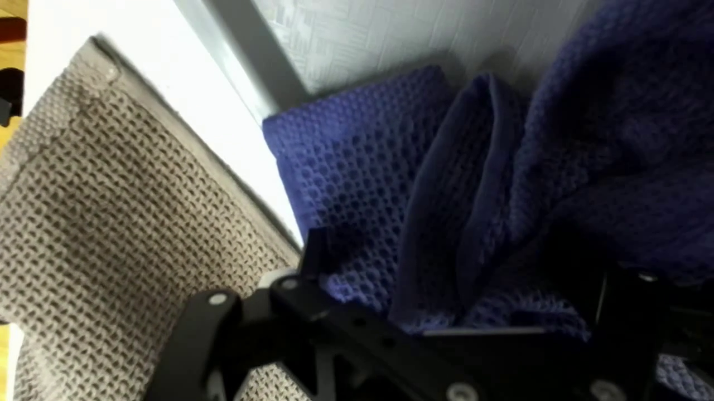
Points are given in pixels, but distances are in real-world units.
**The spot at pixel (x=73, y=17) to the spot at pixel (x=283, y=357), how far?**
About 15.8 cm

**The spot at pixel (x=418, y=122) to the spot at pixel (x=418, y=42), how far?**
About 3.4 cm

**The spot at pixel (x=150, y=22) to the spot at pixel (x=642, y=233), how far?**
About 19.4 cm

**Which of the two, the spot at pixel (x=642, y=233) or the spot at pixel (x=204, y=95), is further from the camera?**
The spot at pixel (x=204, y=95)

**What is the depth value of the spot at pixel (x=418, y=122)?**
About 14.4 cm

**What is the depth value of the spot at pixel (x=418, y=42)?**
About 15.4 cm

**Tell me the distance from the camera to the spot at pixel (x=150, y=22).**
About 16.2 cm

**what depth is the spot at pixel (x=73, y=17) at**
About 16.3 cm

